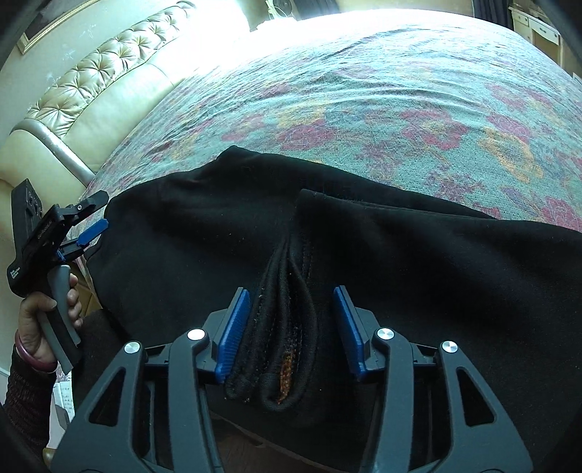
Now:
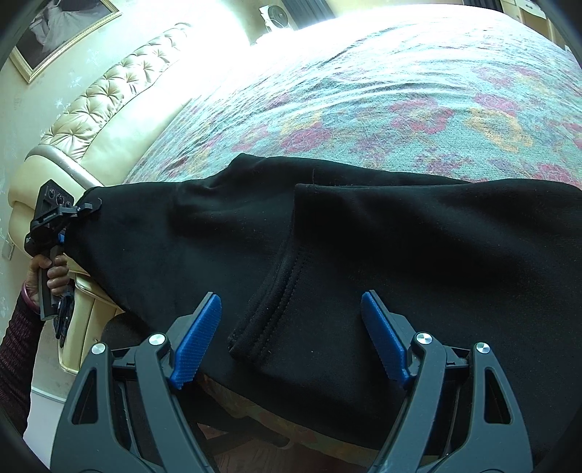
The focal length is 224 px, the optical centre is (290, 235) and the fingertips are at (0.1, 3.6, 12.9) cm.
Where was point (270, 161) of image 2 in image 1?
[265, 158]
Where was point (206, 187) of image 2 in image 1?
[191, 180]
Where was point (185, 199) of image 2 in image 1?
[168, 194]
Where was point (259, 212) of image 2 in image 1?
[249, 217]
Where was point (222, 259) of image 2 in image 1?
[205, 268]
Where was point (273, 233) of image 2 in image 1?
[264, 245]
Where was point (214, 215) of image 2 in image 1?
[198, 214]
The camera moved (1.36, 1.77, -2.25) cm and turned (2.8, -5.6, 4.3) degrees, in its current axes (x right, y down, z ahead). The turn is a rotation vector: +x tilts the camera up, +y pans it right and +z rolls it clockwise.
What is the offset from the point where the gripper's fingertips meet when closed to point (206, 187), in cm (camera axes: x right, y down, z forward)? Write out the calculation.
Match in image 1: (191, 180)
Lens distortion: too large to triangulate
Depth by eye ≈ 27.2 cm
Right of the camera ≈ -10.9 cm
Down from the camera ≈ -6.2 cm
From the fingertips = (right, down, depth) - fingertips = (-10.9, -6.2, 27.2) - (0.1, 3.6, 12.9) = (-11.0, -9.8, 14.3) cm
Between the fingers? no
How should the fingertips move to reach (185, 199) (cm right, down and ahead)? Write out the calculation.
Match in image 1: (168, 194)
Lens distortion: too large to triangulate
Depth by eye ≈ 27.0 cm
Right of the camera ≈ -13.9 cm
Down from the camera ≈ -4.6 cm
From the fingertips = (right, down, depth) - fingertips = (-13.9, -4.6, 27.0) - (0.1, 3.6, 12.9) = (-14.0, -8.2, 14.1) cm
Between the fingers? no
